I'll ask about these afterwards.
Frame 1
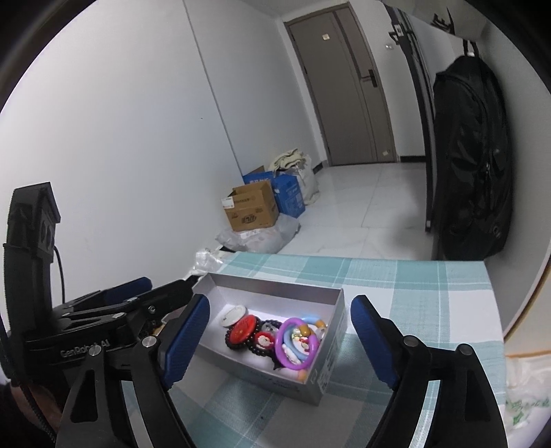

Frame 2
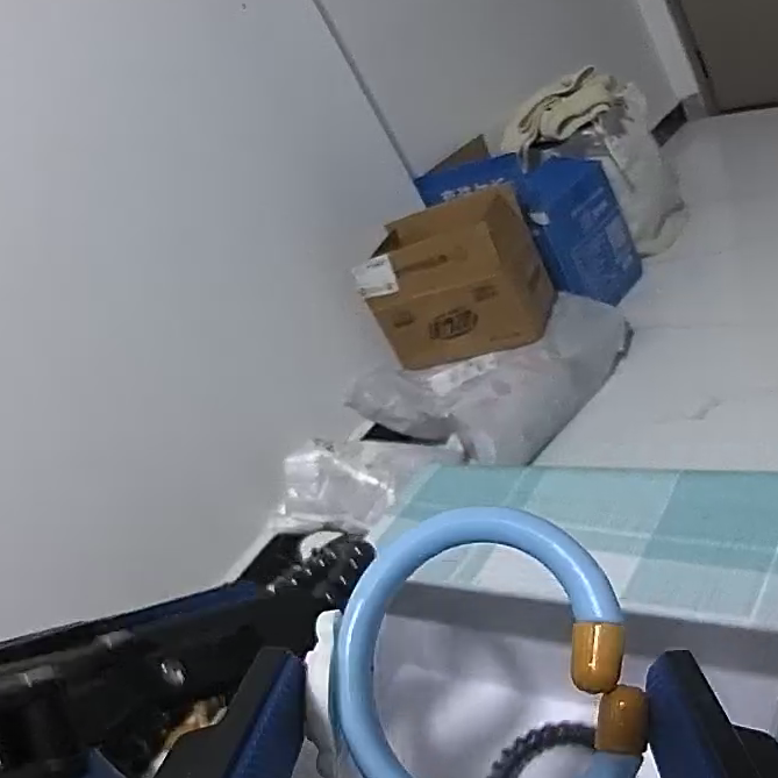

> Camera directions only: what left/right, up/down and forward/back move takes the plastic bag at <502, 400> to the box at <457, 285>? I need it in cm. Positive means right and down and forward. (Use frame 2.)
(-6.9, -18.4, 3.0)
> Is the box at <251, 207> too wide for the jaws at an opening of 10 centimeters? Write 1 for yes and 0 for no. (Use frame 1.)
1
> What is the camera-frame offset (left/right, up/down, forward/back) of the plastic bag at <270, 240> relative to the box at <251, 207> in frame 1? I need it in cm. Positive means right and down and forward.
(10.5, 17.4, -1.9)
